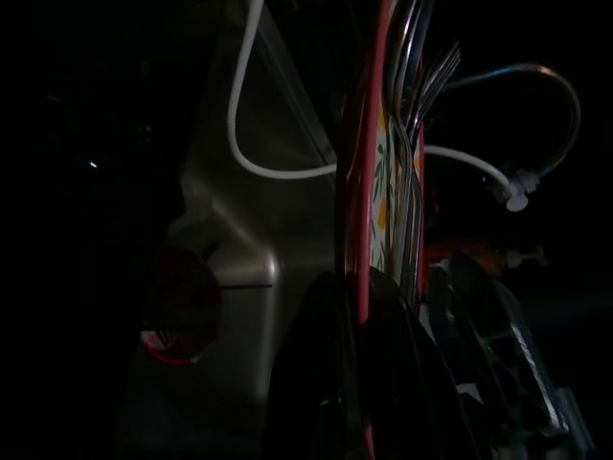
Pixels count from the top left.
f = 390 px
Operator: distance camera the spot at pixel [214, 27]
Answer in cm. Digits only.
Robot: 34.5
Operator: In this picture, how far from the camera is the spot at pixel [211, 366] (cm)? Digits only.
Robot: 55.9
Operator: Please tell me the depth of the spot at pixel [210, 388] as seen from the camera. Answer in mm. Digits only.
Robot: 546
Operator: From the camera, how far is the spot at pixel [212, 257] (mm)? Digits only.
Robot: 596
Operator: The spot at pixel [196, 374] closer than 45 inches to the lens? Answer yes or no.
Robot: Yes.
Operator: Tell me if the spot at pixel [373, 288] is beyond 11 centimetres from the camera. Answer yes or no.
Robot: No.
